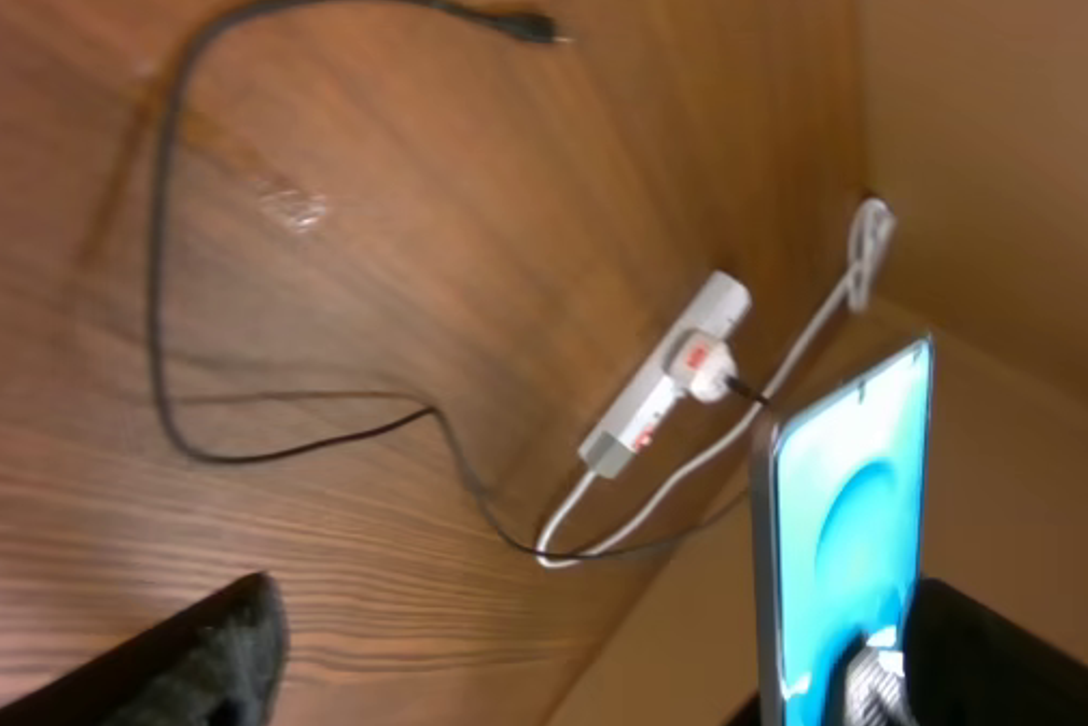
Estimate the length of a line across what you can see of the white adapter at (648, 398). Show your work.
True size: about 20.2 cm
Opposite edges: (594, 470), (738, 281)
Size in pixels = sqrt((738 - 594)^2 + (470 - 281)^2) = 238 px
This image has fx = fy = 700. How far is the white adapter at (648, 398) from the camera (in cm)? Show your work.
Depth = focal length * true size / size in pixels = 700 * 20.2 / 238 = 59.4 cm
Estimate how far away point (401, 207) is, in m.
0.33
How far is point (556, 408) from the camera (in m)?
0.53
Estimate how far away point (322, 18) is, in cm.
26.1
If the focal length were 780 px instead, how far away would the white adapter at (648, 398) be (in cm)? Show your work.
Depth = focal length * true size / size in pixels = 780 * 20.2 / 238 = 66.2 cm
